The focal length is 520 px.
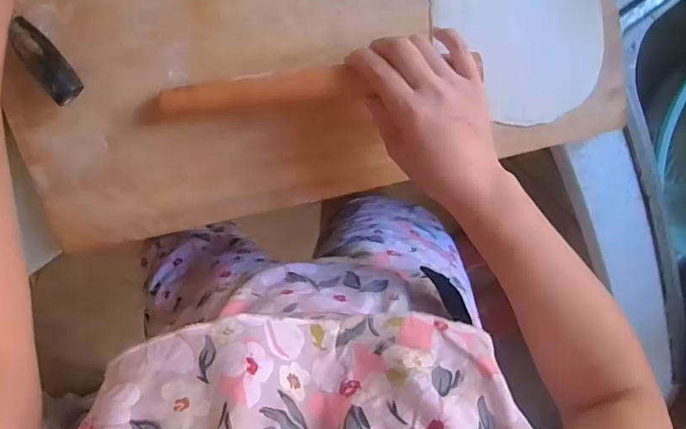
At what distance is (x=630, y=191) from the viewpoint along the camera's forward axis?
52.8 cm

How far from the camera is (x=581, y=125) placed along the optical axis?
0.451m

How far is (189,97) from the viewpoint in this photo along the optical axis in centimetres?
38.9

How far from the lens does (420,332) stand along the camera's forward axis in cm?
29.8

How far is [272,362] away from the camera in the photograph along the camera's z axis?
0.273m

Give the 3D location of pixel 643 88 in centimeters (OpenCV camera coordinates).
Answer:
(42.0, -16.0, 61.5)

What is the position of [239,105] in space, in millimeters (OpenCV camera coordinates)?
(-79, -85, 397)

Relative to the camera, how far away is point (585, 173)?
517 mm

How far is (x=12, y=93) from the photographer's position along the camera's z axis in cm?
40.3

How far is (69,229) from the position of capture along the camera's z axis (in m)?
0.448

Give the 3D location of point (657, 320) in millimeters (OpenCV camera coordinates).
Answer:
(438, 142, 609)

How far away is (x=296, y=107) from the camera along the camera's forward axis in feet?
1.348
